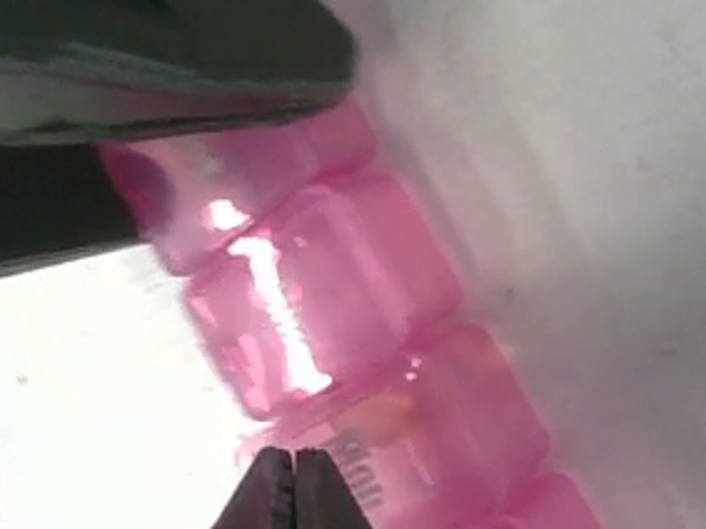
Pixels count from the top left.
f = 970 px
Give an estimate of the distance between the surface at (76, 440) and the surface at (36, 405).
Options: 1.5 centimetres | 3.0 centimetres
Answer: 1.5 centimetres
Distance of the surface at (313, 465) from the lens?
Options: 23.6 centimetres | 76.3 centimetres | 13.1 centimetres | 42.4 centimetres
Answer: 13.1 centimetres
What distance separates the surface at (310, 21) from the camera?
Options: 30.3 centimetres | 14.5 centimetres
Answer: 14.5 centimetres
